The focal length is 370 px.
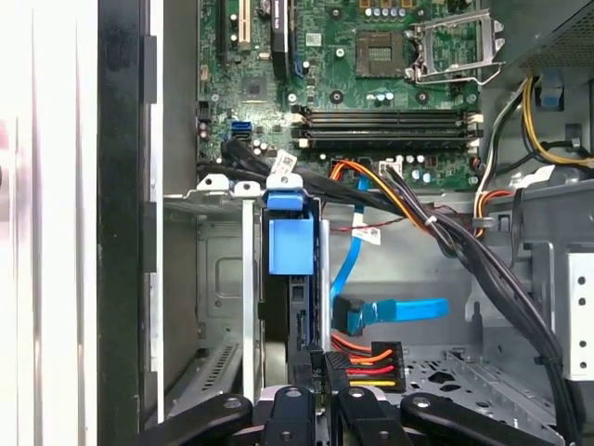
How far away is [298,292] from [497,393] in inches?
6.43

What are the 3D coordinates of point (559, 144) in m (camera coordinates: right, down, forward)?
(0.239, -0.075, 0.329)

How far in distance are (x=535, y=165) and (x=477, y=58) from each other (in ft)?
0.357

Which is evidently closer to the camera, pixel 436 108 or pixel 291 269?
pixel 291 269

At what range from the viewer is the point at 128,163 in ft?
0.525

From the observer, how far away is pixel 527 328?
20.7 cm

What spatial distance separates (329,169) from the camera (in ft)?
1.040

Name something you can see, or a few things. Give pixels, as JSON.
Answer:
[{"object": "red-orange-yellow disk wire", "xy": [370, 365]}]

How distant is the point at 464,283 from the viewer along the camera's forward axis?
33.5 cm

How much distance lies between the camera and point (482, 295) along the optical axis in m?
0.275

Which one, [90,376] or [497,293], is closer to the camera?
[497,293]

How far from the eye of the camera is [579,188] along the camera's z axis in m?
0.204

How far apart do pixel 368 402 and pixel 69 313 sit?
0.324m

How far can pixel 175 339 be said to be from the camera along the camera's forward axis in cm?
25.1

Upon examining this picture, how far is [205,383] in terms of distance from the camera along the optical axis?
0.757 ft

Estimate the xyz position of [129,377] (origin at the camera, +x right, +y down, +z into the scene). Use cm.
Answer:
(-7.2, 6.5, 15.8)

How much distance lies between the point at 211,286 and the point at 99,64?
21.1cm
